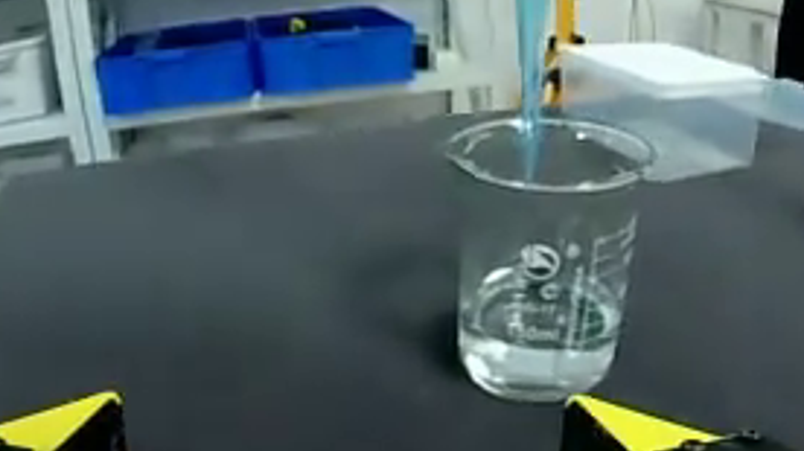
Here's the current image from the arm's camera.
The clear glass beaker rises 8.0 cm from the tabletop.
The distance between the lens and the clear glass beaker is 16.5 cm.
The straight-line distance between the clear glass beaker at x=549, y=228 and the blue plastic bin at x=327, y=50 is 144.4 cm.
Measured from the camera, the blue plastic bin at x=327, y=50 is 155.7 cm away.
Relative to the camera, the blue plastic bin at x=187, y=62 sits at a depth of 150.2 cm.
